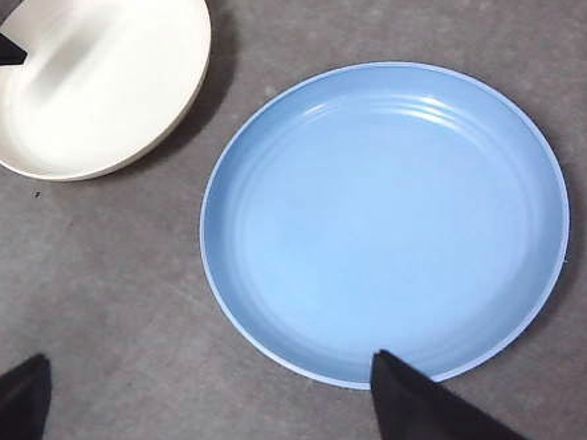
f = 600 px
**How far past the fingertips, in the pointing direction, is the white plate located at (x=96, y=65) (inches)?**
15 inches.

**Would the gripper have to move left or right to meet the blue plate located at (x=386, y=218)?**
Right.

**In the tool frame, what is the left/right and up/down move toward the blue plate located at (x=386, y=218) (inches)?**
4 inches to the right / 2 inches down.

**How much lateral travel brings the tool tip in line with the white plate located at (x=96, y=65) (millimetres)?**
92 millimetres to the left.

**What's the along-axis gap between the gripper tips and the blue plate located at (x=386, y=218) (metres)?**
0.23 metres.

